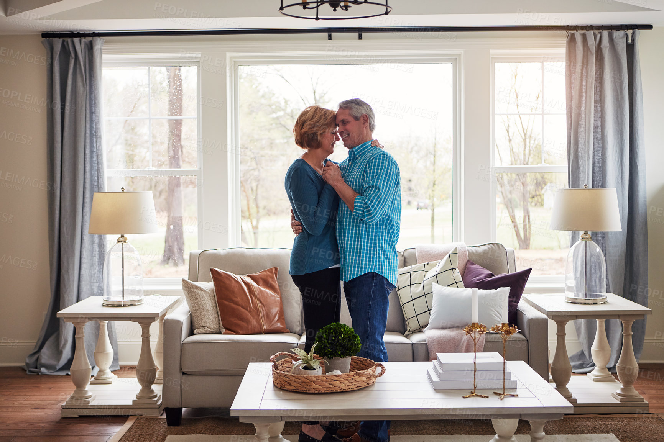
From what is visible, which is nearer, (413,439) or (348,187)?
(348,187)

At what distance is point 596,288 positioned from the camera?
3172 mm

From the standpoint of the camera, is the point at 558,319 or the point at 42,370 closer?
the point at 558,319

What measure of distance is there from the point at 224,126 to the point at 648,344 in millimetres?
3513

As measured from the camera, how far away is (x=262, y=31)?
385 cm

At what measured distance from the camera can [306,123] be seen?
2287 millimetres

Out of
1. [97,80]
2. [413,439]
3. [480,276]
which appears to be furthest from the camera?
[97,80]

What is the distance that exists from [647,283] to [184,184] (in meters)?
3.45

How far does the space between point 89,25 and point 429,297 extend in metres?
2.95

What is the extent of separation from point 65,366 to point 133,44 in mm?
2383

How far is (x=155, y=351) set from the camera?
3.39 m

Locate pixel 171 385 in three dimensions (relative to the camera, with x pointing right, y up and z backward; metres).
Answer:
(-0.86, -0.89, -2.88)

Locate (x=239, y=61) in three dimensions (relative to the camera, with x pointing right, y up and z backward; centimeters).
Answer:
(-70, 120, -404)

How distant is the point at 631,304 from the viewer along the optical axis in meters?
3.10

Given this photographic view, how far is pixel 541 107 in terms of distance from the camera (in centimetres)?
401

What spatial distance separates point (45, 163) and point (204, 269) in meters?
1.56

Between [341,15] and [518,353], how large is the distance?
93.0 inches

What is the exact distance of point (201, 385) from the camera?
9.54 feet

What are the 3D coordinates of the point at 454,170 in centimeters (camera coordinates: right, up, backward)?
(92, 38, -403)

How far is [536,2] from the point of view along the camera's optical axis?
3627 mm

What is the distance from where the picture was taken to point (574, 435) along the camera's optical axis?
2.72m

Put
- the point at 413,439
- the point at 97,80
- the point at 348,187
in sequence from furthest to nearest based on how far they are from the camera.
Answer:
the point at 97,80
the point at 413,439
the point at 348,187

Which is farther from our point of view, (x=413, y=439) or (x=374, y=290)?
(x=413, y=439)
